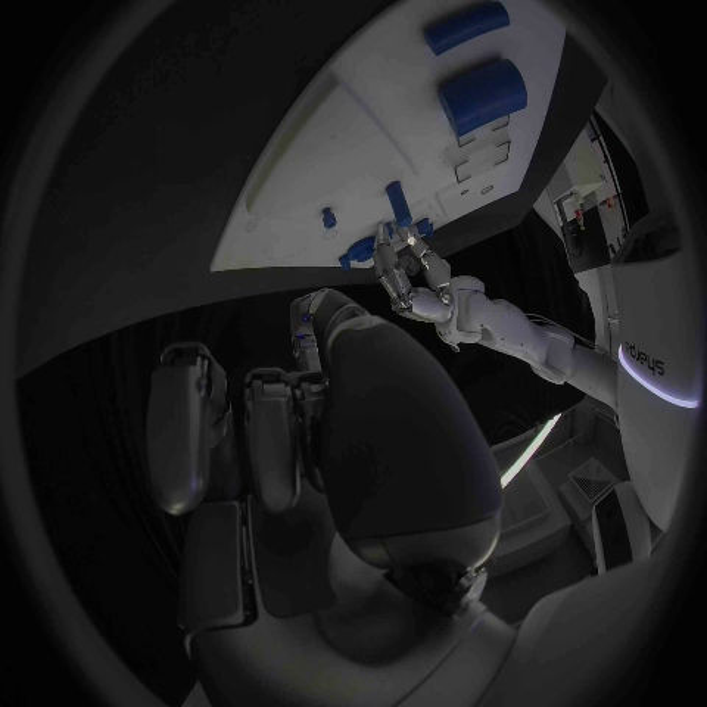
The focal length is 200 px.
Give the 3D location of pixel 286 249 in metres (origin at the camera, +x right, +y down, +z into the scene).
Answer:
(-0.084, -0.111, 0.246)

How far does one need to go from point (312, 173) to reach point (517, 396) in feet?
5.084

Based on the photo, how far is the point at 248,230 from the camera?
0.171 meters

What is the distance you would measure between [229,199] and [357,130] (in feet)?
0.372

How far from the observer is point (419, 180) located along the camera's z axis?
0.195m

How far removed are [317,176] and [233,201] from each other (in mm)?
77

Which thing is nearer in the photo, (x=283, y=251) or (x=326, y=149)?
(x=326, y=149)

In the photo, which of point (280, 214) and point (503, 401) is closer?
point (280, 214)

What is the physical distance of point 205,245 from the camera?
0.164 metres

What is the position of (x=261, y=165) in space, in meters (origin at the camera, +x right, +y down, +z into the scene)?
(-0.063, -0.108, 0.111)

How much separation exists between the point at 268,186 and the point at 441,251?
26.13 inches

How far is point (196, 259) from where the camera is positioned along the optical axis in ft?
0.574

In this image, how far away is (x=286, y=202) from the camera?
0.465ft

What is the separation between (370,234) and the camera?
304 millimetres

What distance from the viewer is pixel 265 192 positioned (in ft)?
0.395

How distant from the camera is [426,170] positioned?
178mm

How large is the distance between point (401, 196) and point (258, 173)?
13.3 cm

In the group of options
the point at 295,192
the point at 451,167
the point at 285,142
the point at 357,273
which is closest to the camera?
the point at 285,142

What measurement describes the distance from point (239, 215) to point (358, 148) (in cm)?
11.2

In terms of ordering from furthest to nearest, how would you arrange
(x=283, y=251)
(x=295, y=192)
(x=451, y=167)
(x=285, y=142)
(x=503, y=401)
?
(x=503, y=401)
(x=283, y=251)
(x=451, y=167)
(x=295, y=192)
(x=285, y=142)

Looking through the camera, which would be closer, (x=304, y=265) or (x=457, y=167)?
(x=457, y=167)

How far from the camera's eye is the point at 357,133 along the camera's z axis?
4.01 inches

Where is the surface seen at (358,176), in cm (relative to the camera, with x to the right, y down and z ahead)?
(0.9, -12.2, 14.6)
